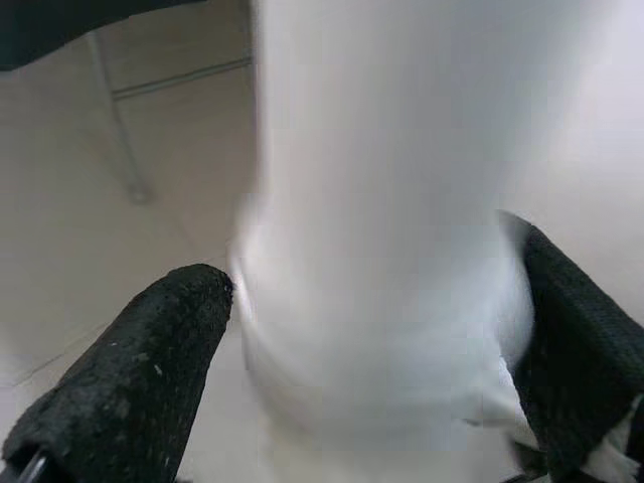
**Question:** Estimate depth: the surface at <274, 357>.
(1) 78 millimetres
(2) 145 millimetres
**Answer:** 1

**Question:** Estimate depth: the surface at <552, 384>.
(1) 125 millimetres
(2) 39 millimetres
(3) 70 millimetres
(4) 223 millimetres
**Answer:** 3

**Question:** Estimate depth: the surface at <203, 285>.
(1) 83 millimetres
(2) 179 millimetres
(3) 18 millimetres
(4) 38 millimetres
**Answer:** 1

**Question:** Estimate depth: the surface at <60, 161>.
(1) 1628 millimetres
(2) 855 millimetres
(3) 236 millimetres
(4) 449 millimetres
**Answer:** 2

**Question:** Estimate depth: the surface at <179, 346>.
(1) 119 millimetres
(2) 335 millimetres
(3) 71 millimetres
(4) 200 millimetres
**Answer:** 3

